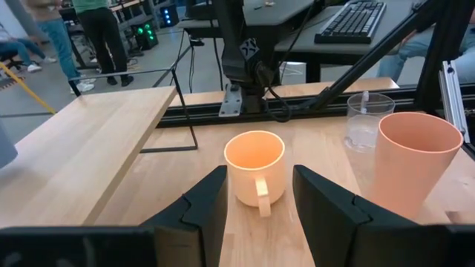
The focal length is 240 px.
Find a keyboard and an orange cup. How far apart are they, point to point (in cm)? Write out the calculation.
Keyboard: pixel (350, 27), depth ≈ 72.1 cm
Orange cup: pixel (254, 149), depth ≈ 37.9 cm
Difference across the image ≈ 46.9 cm
Depth difference = 72.1 - 37.9 = 34.2 cm
Total distance = √(difference across the image² + depth difference²) = √(46.9² + 34.2²) = 58.0 cm
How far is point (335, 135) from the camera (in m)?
0.480
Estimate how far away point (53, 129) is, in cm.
35.5
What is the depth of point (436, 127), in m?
0.273
